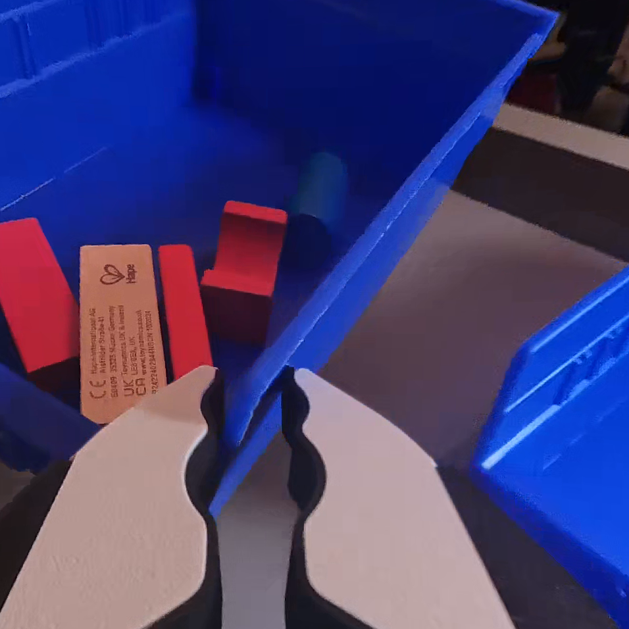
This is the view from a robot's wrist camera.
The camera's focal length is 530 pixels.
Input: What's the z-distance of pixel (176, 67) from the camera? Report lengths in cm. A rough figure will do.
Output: Somewhere near 35 cm.
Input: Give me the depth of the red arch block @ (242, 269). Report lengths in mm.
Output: 236 mm, roughly.
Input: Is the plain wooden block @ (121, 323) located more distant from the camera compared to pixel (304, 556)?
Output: Yes
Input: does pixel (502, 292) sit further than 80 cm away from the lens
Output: No
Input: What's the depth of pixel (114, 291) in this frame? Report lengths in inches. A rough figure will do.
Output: Roughly 8 in.
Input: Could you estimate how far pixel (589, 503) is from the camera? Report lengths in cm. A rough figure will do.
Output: The camera is 26 cm from pixel (589, 503).
